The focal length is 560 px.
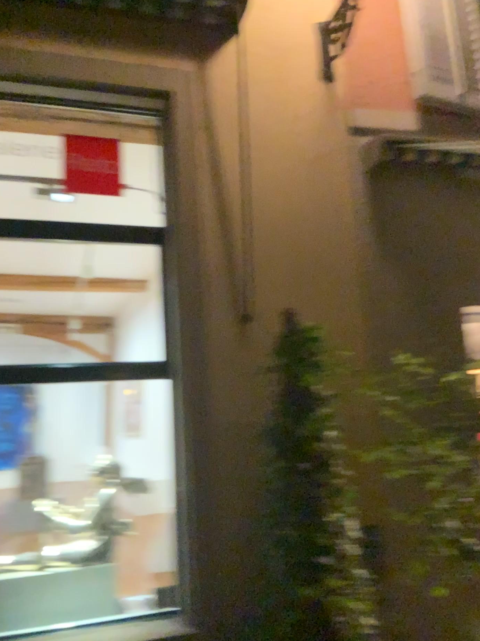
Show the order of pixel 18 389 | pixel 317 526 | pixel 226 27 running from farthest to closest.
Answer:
1. pixel 226 27
2. pixel 18 389
3. pixel 317 526

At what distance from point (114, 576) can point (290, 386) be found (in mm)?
1464

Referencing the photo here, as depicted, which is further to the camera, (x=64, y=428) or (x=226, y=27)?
(x=226, y=27)

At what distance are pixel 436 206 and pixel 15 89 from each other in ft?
9.12

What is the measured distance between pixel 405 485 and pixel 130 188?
2.42m

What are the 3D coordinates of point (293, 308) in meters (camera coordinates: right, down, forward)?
(0.33, -0.07, 3.41)

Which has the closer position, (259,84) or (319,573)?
(319,573)

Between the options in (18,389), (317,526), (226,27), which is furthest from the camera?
(226,27)

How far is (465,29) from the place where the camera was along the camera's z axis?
12.7 feet

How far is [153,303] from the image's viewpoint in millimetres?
3254

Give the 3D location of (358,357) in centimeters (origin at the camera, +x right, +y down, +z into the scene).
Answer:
(75, 23, 353)

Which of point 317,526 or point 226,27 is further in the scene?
point 226,27

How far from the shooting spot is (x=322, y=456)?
287 centimetres

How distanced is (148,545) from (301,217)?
2195 millimetres

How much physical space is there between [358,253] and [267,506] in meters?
1.73

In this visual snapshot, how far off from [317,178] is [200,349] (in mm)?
1377

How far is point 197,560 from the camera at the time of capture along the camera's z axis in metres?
3.01

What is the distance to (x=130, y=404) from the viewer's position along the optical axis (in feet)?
10.5

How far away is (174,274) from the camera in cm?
334

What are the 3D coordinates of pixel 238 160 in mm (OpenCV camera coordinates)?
(-5, -1010, 3516)

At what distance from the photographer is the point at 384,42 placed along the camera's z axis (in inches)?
153

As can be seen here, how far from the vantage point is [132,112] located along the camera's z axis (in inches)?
139

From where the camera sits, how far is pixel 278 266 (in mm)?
3461
